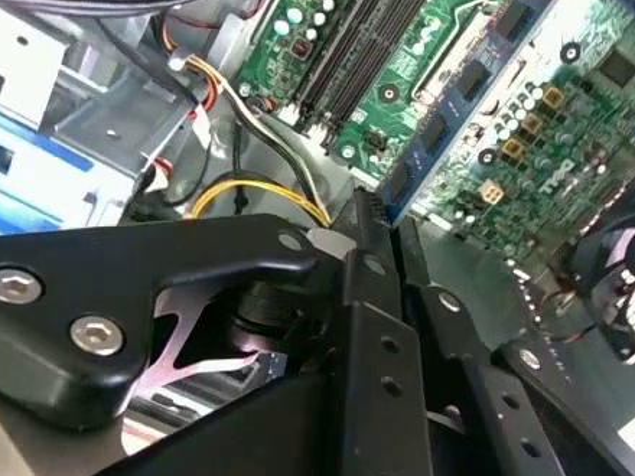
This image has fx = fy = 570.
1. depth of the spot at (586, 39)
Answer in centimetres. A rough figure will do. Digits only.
32
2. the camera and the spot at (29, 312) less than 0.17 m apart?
Yes.
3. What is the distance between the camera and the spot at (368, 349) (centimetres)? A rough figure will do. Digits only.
9
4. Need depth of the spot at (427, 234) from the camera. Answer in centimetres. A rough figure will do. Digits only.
39
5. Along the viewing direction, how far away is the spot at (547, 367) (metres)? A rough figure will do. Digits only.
0.12
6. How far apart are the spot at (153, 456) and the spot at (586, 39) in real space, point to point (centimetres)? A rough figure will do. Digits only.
34
